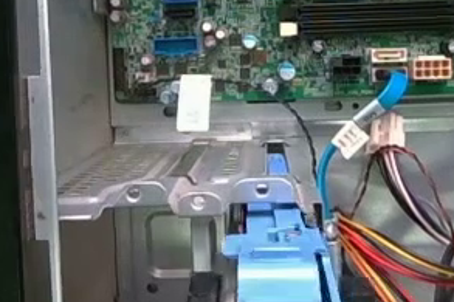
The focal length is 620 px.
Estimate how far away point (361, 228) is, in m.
0.270
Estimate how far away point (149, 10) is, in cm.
31.1
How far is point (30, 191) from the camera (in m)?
0.163
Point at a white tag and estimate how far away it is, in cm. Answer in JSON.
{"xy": [196, 85], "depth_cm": 25.6}
